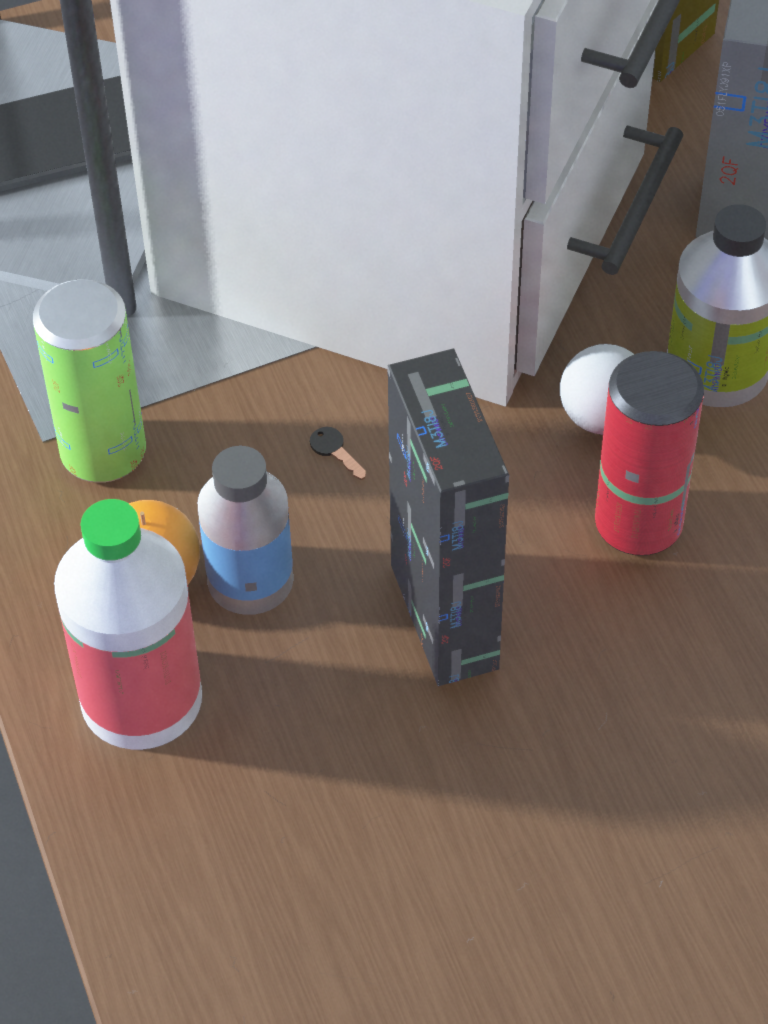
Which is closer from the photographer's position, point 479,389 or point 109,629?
point 109,629

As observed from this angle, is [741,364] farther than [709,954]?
Yes

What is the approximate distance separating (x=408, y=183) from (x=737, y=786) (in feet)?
1.27

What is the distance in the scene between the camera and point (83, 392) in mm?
1365

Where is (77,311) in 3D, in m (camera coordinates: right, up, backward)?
(-0.175, 0.115, -1.345)

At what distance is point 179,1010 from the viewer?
1.24 m

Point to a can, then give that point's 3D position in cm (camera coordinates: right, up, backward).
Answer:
[648, 451], at (14.8, 3.4, -131.9)

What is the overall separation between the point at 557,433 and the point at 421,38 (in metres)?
0.30

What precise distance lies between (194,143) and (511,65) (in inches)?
9.32

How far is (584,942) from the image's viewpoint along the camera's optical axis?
1.26 meters

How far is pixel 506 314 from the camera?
140.2 cm

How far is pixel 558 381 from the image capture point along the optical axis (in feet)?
4.87

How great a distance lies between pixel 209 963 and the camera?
1.25 meters

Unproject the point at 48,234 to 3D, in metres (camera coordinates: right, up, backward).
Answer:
(-0.221, 0.182, -1.549)

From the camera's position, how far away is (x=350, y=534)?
1418mm

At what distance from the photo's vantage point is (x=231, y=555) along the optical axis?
1.34 meters

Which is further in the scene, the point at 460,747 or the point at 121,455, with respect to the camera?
the point at 121,455

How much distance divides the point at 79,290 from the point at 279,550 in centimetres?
18.9
